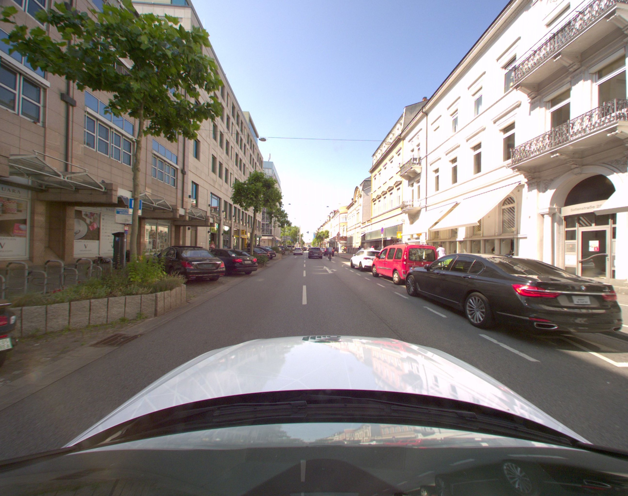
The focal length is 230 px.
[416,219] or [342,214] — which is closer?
[416,219]

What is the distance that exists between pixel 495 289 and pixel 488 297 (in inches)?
7.4

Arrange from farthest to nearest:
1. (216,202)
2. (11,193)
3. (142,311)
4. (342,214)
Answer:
1. (342,214)
2. (216,202)
3. (11,193)
4. (142,311)

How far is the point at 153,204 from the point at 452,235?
21214 mm

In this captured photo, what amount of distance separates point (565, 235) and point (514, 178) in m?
3.76

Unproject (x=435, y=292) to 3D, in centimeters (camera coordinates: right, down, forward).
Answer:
(313, 120, 625)

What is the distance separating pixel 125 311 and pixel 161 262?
1828 millimetres

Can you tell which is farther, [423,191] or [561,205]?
[423,191]

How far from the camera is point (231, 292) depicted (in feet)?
26.3

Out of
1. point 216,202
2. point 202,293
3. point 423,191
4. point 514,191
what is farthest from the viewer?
point 216,202

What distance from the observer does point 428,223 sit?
59.4 feet

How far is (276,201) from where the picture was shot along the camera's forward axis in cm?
1817

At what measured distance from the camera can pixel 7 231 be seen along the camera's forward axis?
9.86 m

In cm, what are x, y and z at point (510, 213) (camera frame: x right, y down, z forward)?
(1129, -194, 1378)

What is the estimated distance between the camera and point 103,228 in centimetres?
1454

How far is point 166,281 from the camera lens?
19.3 ft

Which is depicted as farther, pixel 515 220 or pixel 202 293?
pixel 515 220

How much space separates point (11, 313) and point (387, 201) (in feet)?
110

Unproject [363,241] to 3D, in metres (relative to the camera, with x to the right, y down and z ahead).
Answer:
(7.96, -0.90, 41.23)

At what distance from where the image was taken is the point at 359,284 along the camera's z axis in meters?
9.52

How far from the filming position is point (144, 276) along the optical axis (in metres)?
5.65

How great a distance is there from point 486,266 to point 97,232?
62.9 feet

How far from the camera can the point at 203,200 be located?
1111 inches
